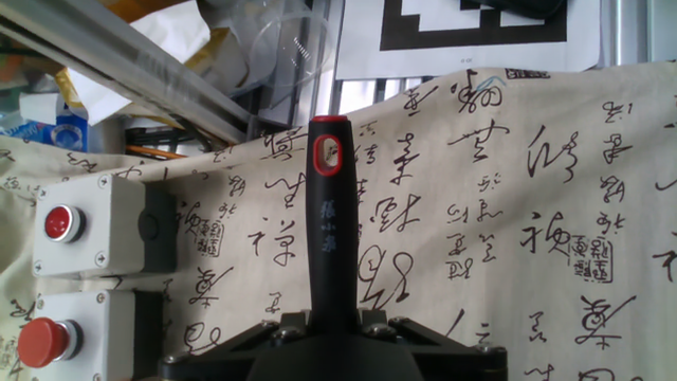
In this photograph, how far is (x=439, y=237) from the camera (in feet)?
1.179

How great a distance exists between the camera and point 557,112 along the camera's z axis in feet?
1.187

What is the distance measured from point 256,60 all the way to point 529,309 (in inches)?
11.35

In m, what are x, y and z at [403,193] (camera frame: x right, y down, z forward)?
(0.049, 0.006, 0.382)

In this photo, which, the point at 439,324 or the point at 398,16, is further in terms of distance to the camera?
the point at 398,16

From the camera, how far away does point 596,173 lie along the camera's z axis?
34.6 centimetres

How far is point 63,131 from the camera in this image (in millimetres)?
446

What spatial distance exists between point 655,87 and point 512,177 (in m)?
0.118

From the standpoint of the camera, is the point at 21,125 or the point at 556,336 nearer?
the point at 556,336

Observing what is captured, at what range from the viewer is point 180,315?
420 millimetres

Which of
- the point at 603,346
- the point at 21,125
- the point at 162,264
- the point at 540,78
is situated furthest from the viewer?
the point at 21,125

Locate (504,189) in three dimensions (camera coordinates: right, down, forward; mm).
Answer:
(121, 3, 358)

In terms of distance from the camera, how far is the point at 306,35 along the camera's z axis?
44.9 cm

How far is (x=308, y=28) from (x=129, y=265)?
0.260 m

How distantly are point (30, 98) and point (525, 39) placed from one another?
1.435 ft

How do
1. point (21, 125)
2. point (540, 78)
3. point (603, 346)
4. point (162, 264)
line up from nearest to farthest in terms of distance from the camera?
point (603, 346), point (540, 78), point (162, 264), point (21, 125)

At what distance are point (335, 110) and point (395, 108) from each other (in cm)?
6.5

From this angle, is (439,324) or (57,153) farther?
(57,153)

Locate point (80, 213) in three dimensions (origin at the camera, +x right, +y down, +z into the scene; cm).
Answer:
(-19.9, 2.1, 36.7)

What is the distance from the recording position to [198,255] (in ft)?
1.396

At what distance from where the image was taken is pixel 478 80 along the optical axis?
14.90 inches

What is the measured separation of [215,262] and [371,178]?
0.511 ft

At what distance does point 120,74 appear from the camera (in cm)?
27.2
